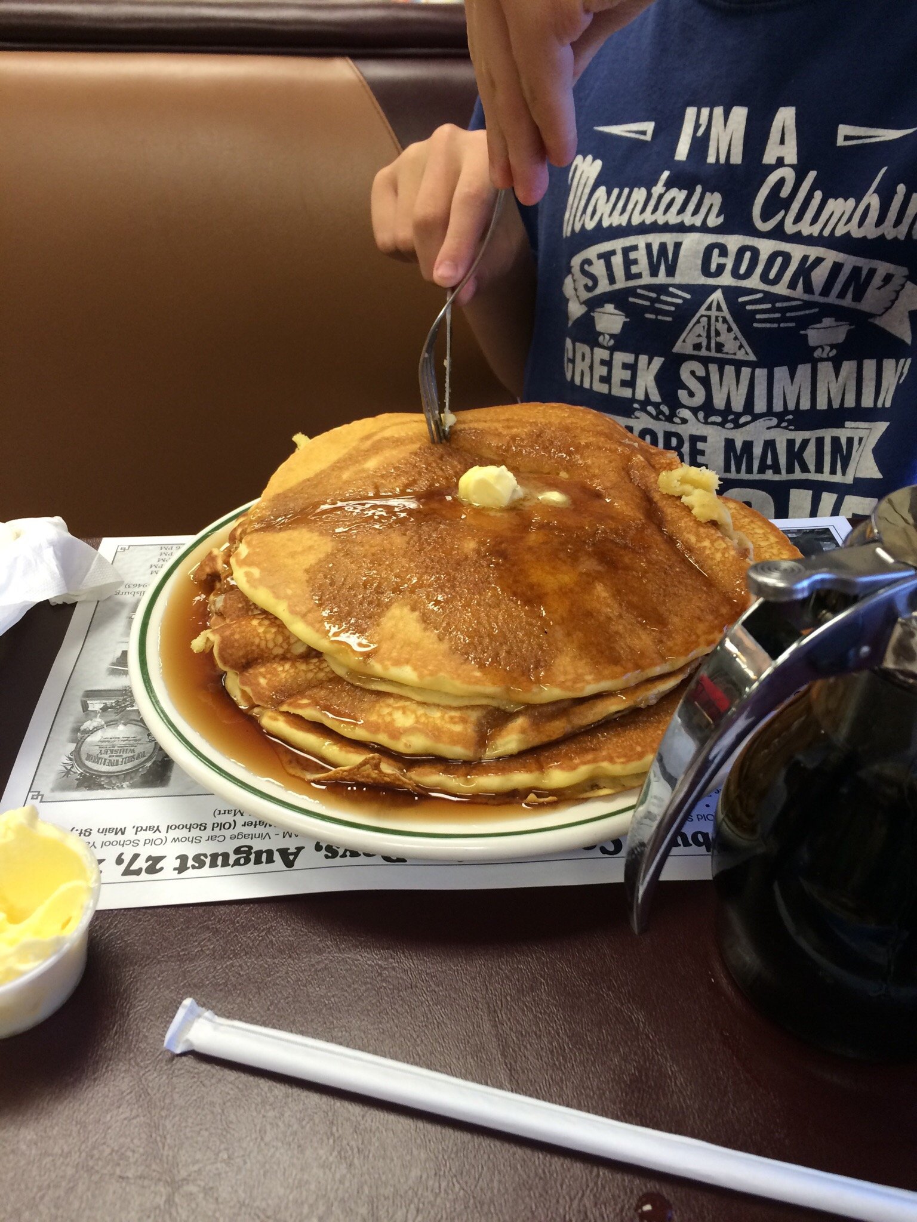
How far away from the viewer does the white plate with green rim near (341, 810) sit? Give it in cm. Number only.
33.9

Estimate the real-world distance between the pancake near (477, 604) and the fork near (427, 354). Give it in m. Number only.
0.152

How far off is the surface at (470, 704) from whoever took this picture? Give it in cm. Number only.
36.3

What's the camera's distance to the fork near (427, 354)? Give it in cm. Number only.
46.6

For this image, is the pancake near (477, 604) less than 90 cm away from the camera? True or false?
True.

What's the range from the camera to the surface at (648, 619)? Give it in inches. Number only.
14.9

